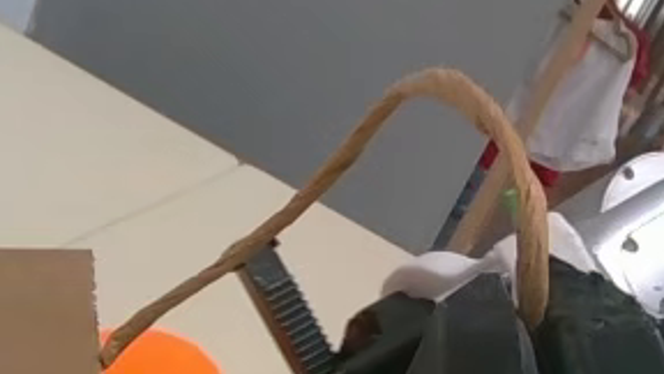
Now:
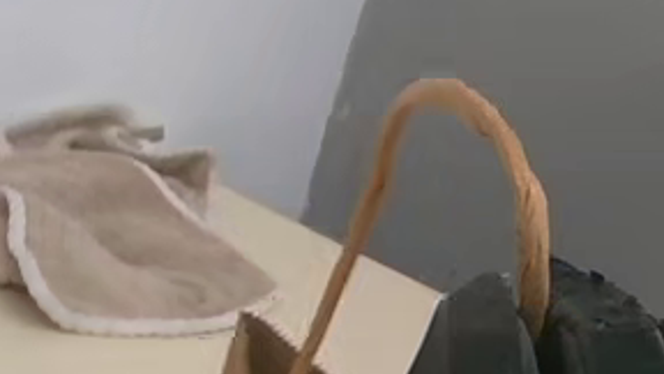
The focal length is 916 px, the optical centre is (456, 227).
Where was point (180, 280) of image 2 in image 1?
out of view
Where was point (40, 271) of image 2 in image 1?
out of view
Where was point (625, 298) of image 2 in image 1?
on the gripper
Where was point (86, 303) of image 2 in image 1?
out of view
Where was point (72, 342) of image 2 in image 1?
out of view
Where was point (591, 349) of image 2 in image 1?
on the gripper
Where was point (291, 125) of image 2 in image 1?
out of view
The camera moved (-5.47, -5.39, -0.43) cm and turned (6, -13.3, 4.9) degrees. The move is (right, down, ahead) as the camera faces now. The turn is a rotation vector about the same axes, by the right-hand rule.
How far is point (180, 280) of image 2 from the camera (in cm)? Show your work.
In image 1: out of view, so can't triangulate
Depth ≈ 59.5 cm
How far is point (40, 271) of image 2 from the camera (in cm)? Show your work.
In image 1: out of view, so can't triangulate
Depth ≈ 52.0 cm
